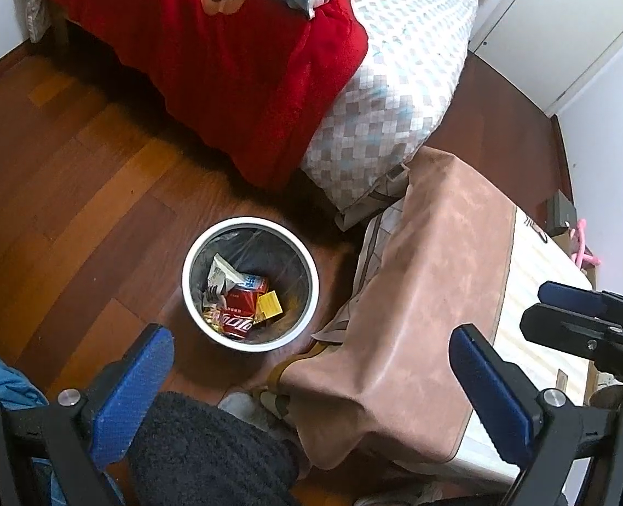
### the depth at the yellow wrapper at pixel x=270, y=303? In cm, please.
Approximately 74.5 centimetres.

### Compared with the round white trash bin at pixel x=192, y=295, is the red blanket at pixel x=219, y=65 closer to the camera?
No.

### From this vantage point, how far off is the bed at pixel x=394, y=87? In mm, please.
Maybe 609 millimetres.

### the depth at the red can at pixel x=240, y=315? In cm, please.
I'd say 70.3 centimetres.

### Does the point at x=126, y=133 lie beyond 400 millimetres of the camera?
Yes.

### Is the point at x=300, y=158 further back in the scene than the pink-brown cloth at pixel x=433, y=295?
Yes.

